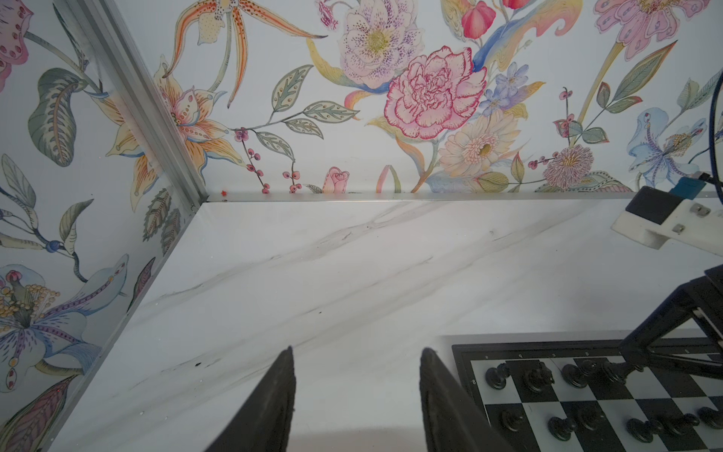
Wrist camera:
Give the depth of point [199, 410] relative to the camera. Answer in centimeters. Number only.
Answer: 25.1
Need depth of point [196, 24] from the camera. Answer in centimeters. Number only.
Answer: 34.2
What's the depth to point [183, 302]? Answer in centimeters. Number only.
Answer: 33.2
Can you estimate how far point [199, 410] is from point [610, 17]? Answer in centimeters. Number only.
Answer: 67.8
Which is at less depth: point [83, 191] or point [432, 423]?
Answer: point [432, 423]
camera to point [97, 410] distance pls
Answer in centimeters. Number only.
Answer: 25.2
What's the camera's distance to point [610, 17]? Answer in centimeters. Number only.
Answer: 35.1
